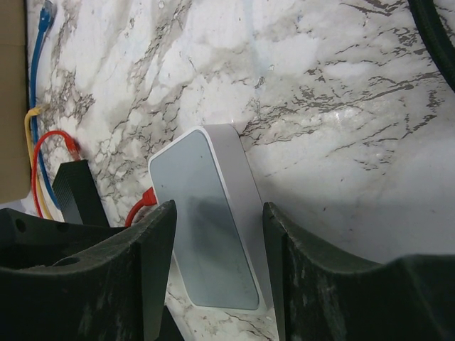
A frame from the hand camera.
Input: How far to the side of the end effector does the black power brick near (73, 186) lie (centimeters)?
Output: left by 16.7 centimeters
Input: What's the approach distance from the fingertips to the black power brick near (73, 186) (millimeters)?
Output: ~106 millimeters
